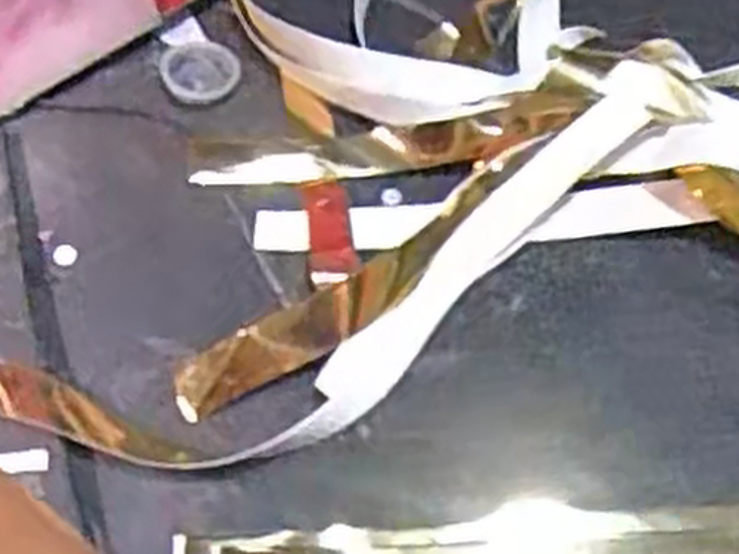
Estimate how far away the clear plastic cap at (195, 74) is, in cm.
69.2
